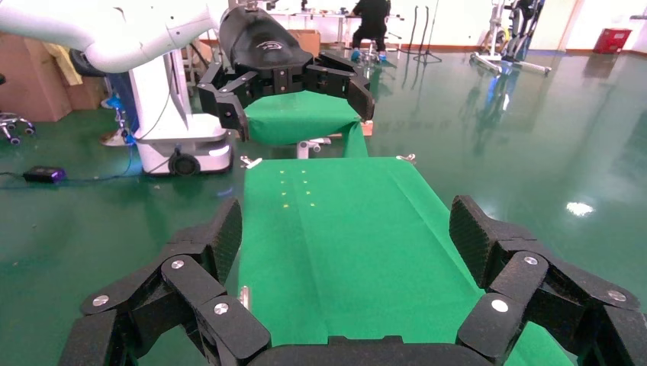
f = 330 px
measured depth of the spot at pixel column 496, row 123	2.94 m
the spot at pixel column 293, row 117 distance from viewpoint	1.54 m
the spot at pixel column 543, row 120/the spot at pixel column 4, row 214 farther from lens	the spot at pixel column 543, row 120
